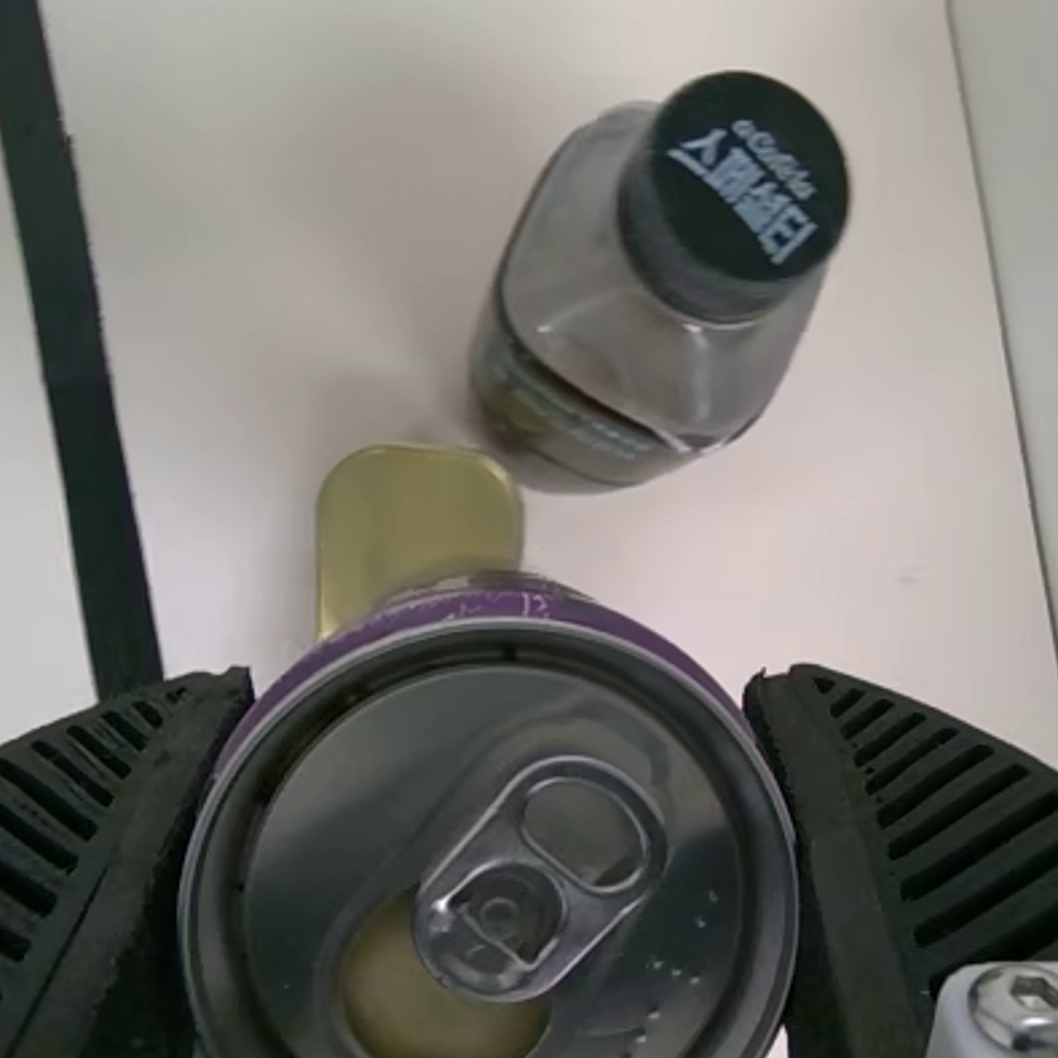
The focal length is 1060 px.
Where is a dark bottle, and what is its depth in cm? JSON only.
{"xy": [654, 290], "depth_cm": 19.4}
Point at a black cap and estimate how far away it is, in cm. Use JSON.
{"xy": [732, 196], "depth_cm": 18.0}
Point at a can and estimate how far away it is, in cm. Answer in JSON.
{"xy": [488, 879], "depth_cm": 9.2}
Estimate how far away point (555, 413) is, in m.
0.241
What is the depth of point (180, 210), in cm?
31.7
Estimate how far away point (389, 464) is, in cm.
28.2
